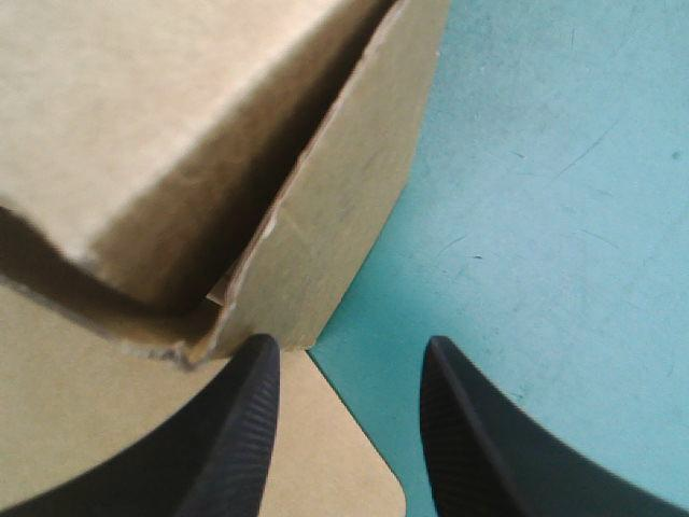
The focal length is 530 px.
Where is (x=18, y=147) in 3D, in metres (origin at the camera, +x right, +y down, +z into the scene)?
(-0.044, -0.012, 0.072)

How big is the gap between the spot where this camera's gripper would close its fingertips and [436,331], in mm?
152

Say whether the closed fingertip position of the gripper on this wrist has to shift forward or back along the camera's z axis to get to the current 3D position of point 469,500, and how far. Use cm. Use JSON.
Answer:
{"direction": "back", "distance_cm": 4.1}

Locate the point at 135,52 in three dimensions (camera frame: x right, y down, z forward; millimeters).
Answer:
(-30, -26, 77)

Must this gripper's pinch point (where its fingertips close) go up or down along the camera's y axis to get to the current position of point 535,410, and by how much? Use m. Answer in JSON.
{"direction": "down", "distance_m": 0.053}

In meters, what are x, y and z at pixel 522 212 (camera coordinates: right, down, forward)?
(0.089, -0.011, 0.266)

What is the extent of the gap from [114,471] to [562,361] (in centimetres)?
23.6

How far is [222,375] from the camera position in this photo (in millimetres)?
97

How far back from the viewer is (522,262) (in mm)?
265

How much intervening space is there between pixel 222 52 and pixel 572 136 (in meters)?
0.231

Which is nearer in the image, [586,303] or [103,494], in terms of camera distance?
[103,494]

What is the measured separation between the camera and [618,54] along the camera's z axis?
0.878ft

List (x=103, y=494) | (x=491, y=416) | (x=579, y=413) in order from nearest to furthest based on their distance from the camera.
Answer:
(x=103, y=494) < (x=491, y=416) < (x=579, y=413)

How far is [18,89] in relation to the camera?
0.243 ft

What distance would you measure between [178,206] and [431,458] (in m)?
0.070

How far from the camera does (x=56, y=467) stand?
27.7 centimetres

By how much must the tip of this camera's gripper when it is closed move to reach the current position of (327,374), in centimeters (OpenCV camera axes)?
(-0.9, 3.9, 14.9)

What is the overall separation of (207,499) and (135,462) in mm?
13

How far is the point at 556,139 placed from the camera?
26.8cm

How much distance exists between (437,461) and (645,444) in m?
0.201

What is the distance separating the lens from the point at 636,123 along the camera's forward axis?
264mm

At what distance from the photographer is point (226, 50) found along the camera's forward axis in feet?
0.259

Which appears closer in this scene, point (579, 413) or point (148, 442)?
point (148, 442)

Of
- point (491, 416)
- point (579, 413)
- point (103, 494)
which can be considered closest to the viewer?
point (103, 494)

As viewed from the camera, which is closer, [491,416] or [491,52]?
[491,416]

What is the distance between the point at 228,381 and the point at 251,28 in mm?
59

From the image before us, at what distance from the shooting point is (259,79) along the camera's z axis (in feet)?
0.262
